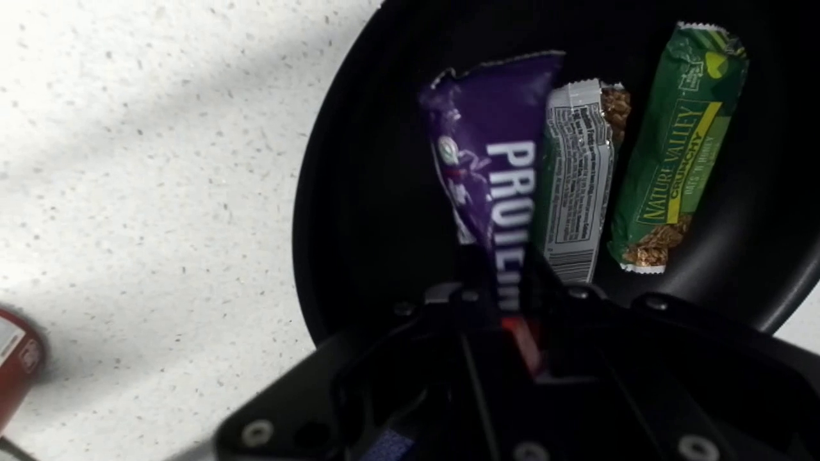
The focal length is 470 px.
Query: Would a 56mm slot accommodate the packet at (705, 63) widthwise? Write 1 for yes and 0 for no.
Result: 1
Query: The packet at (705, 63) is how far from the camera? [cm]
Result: 21.8cm
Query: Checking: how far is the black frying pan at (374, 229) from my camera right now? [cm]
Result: 23.2cm
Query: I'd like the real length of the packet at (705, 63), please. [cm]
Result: 13.2cm
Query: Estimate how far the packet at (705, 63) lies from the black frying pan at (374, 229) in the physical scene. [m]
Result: 0.174m
